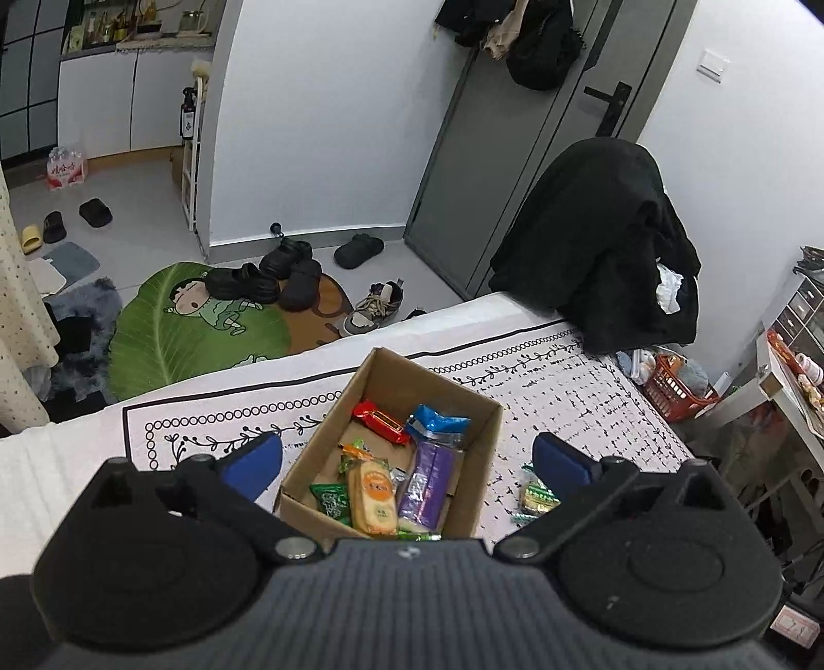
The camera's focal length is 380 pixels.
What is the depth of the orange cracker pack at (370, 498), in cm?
34.0
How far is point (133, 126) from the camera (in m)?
1.504
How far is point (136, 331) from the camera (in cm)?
92.7
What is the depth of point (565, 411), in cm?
54.4
